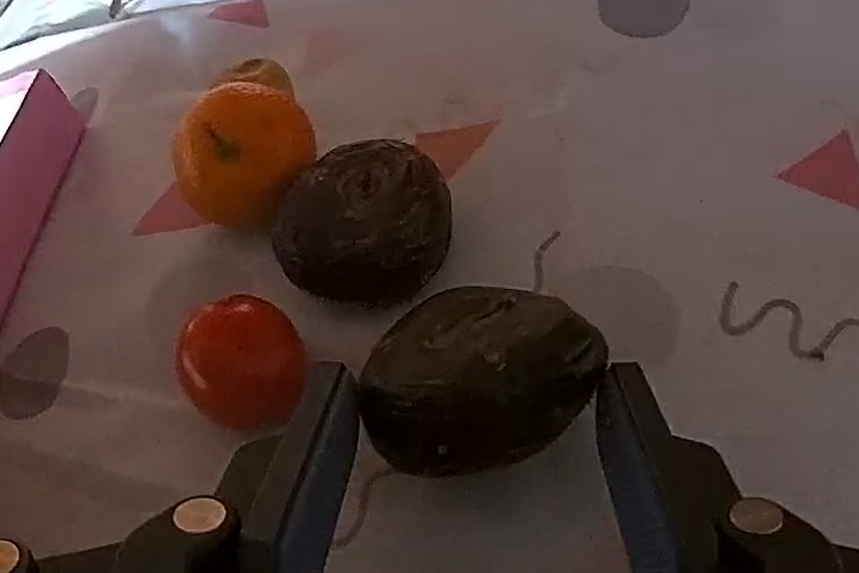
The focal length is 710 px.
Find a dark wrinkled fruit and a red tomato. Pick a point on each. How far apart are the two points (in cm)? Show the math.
Dark wrinkled fruit: pixel (481, 376), depth ~ 11.1 cm
Red tomato: pixel (238, 345), depth ~ 14.2 cm
Gap in the image plane ~ 5.1 cm
Depth gap = 14.2 - 11.1 = 3.1 cm
Total distance = sqrt(gap in the image plane**2 + depth gap**2) = sqrt(5.1**2 + 3.1**2) = 6.0 cm
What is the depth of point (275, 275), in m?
0.178
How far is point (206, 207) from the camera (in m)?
0.177
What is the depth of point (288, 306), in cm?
17.0
